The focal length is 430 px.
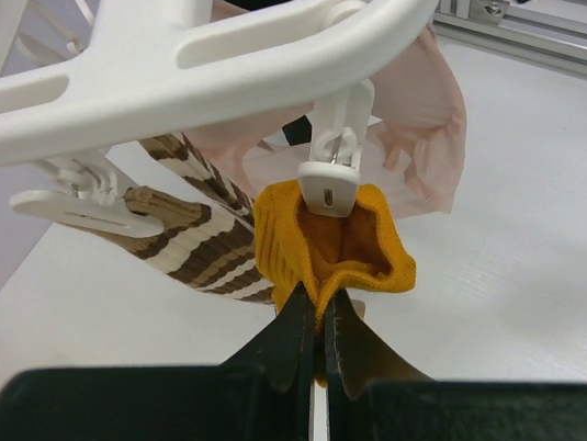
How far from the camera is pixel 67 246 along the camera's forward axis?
609 millimetres

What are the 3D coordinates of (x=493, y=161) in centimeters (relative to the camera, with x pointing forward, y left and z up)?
(50.0, -23.9, 7.0)

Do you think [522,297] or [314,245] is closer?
[314,245]

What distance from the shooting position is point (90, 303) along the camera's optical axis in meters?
0.565

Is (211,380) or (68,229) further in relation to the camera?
(68,229)

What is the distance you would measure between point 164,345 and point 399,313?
0.924 feet

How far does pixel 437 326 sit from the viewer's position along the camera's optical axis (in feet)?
1.459

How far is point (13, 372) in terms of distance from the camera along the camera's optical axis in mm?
555

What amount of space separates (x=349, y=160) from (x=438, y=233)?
401mm

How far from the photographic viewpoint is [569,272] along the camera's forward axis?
16.96 inches

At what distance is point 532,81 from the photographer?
0.527m

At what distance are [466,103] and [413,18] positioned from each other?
0.504 m

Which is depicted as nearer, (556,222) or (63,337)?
(556,222)

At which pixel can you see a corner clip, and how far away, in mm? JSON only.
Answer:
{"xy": [331, 183], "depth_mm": 116}

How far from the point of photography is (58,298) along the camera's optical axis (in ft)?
1.901

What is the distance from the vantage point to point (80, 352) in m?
0.541

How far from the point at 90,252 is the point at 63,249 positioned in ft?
0.150

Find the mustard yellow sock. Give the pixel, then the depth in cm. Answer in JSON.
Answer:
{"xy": [338, 253], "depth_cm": 13.8}

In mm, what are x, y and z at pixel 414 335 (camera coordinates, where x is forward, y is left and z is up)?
(448, -129, -123)
